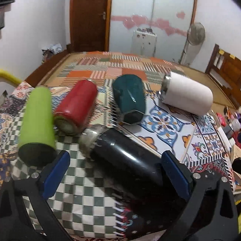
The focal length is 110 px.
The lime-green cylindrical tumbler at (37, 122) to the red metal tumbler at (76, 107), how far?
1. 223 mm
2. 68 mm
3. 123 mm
2
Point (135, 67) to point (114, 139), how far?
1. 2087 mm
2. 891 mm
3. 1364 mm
2
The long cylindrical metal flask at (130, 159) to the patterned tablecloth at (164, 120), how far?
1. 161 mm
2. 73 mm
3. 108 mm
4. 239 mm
1
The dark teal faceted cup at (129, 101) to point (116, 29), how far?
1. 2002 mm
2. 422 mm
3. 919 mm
1
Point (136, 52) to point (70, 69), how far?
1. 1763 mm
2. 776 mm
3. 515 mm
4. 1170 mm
4
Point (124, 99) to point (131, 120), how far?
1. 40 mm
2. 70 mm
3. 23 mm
1
